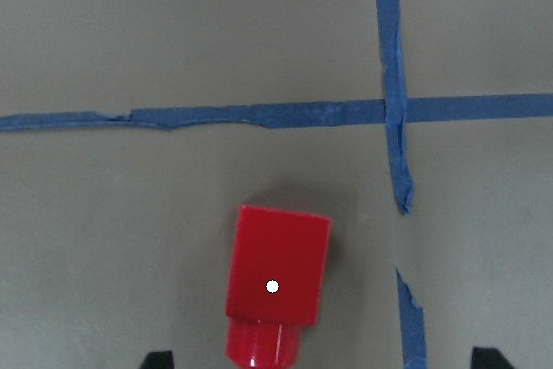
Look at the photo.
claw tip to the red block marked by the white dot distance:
1 inch
